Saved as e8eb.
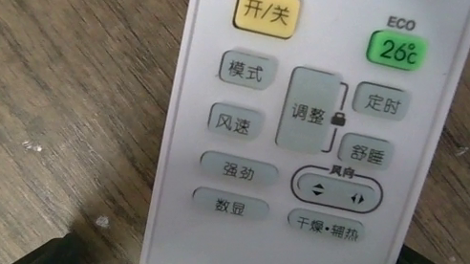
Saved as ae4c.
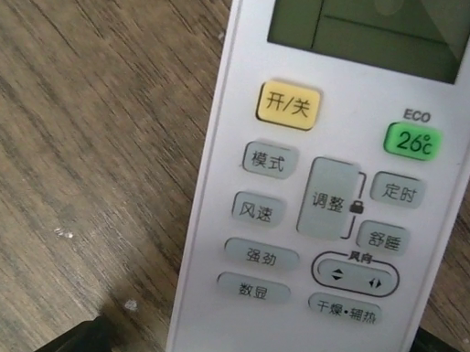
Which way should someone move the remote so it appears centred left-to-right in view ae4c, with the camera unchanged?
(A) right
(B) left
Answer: (B)
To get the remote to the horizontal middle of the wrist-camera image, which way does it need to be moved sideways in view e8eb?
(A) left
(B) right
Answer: (A)
